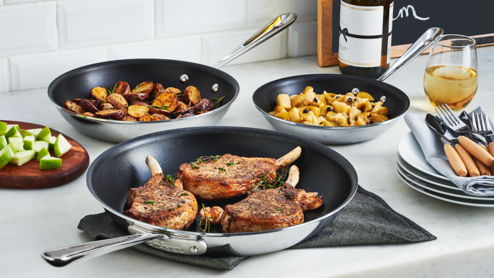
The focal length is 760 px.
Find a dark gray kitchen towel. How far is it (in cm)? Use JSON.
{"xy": [339, 234], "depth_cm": 85.4}
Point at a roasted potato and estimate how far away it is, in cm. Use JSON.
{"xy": [110, 114], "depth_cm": 103.6}
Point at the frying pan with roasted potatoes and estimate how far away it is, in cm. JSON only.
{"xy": [143, 102], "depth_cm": 114.3}
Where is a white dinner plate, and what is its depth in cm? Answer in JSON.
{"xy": [425, 175], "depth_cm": 92.4}
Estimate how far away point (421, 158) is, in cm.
96.5
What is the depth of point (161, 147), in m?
0.981
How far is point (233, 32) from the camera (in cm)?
137.8
